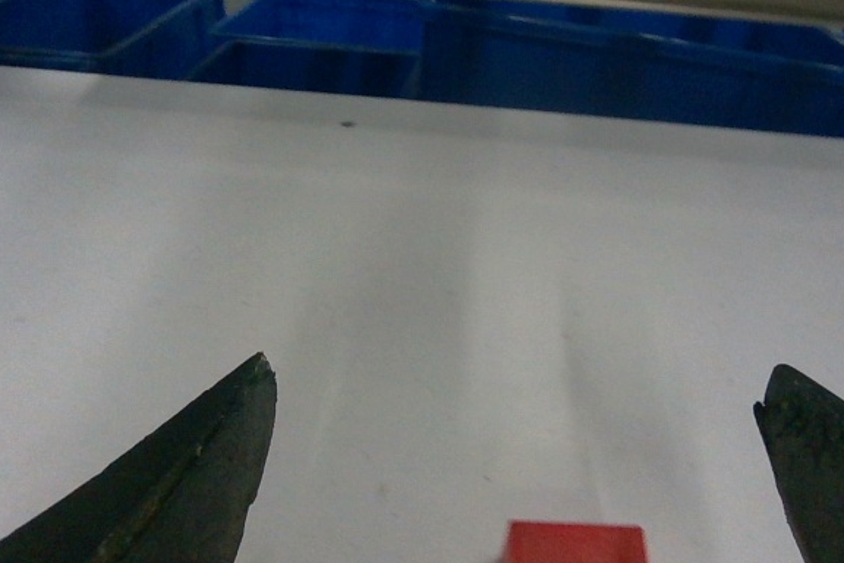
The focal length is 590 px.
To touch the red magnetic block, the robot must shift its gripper 1.5cm to the right, 6.1cm down and 0.8cm forward.
